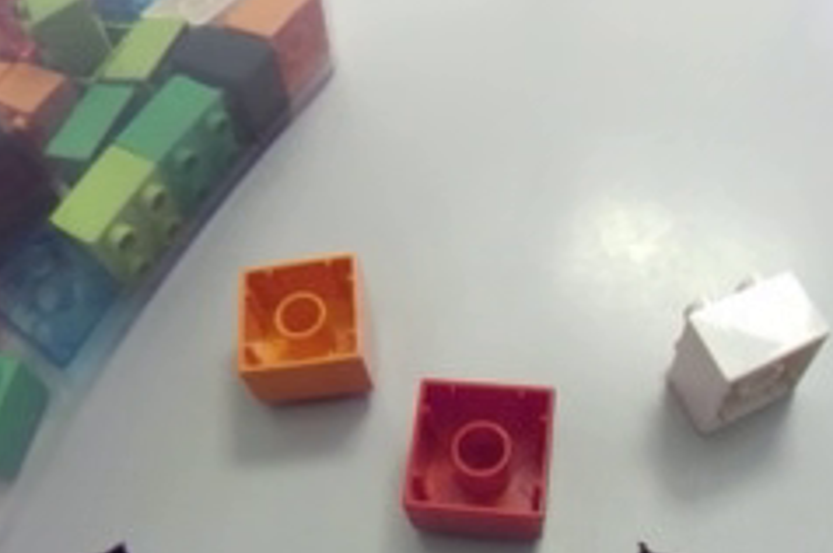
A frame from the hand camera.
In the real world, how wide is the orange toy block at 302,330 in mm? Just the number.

34

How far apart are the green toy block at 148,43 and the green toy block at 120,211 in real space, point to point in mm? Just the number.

48

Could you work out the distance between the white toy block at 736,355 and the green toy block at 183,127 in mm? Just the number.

159

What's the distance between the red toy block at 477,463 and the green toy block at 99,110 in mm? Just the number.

128

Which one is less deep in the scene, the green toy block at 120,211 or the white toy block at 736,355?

white toy block

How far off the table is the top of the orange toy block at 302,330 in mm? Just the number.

23

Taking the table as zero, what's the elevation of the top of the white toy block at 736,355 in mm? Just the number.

31

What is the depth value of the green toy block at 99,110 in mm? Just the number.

182

